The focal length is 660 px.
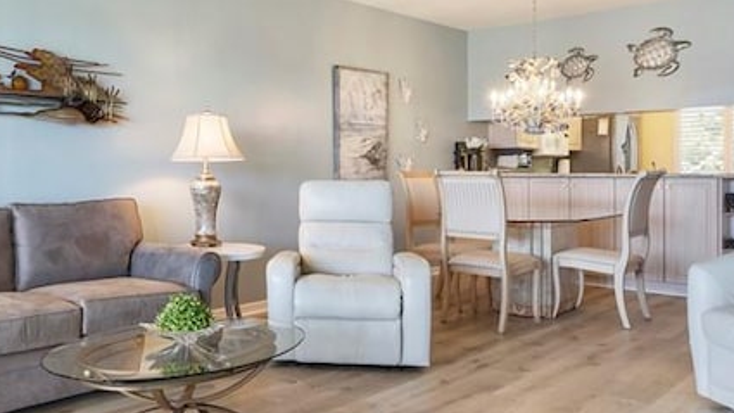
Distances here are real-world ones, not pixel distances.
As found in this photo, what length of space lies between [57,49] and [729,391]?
12.3ft

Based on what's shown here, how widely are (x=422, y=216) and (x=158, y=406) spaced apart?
367cm

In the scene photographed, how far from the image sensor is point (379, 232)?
412cm

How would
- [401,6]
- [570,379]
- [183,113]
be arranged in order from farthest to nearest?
[401,6] → [183,113] → [570,379]

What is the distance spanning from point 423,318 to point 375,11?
3.61m

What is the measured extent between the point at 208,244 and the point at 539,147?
4570mm

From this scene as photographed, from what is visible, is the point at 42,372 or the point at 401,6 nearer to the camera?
the point at 42,372

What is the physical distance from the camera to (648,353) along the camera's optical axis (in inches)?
172

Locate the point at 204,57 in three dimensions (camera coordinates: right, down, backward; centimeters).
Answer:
(-121, -109, -461)

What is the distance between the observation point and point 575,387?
363cm

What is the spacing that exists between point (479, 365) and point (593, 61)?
4.22 meters

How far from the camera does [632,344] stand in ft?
15.0

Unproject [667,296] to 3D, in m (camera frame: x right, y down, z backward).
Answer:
(2.36, 0.72, -6.43)

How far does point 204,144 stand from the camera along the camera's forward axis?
12.9 feet

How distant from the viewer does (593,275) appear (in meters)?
7.08

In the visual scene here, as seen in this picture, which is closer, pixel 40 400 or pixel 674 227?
pixel 40 400

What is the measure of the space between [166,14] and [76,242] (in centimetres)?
182

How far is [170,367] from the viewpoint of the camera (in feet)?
7.03

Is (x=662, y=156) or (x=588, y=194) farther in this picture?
(x=662, y=156)

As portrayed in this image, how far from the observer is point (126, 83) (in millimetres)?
4048

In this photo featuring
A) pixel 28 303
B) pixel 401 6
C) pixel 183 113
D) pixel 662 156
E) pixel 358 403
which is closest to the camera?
pixel 28 303

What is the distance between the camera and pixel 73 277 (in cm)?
329

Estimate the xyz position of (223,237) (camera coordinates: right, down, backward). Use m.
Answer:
(-1.11, 0.23, -4.84)
